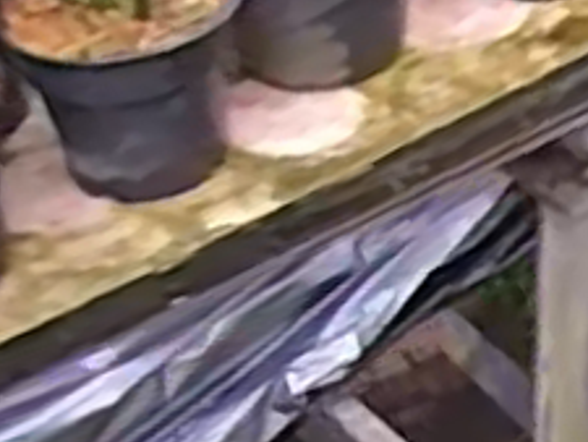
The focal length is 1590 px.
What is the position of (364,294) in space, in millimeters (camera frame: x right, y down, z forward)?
(65, 67, 1460)

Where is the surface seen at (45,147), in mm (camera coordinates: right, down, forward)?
(-134, -40, 860)

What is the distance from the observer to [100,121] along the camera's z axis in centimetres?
75.7

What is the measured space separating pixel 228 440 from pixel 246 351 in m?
0.086

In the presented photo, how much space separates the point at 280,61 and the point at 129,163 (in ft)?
0.374

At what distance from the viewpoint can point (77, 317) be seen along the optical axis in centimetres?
75.0

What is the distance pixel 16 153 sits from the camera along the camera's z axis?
0.863m

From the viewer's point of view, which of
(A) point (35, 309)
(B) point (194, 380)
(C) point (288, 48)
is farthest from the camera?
(B) point (194, 380)

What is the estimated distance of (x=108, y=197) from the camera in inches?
31.36

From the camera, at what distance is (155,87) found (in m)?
0.747

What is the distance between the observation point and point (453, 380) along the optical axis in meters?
2.224

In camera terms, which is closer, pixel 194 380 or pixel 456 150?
pixel 456 150

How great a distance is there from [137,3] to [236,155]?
10.0cm

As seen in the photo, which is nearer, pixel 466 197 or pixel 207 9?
pixel 207 9

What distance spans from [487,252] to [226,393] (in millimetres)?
281

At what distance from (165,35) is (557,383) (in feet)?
1.555

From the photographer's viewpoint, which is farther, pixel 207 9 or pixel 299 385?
pixel 299 385

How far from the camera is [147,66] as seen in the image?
0.736 m

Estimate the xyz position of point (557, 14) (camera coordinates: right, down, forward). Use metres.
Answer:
(0.150, -0.118, 0.906)

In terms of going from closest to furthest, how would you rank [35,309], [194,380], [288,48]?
[35,309]
[288,48]
[194,380]

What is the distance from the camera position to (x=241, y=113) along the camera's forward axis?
862mm

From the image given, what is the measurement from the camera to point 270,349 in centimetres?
141.8

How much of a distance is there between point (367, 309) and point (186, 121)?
714 mm
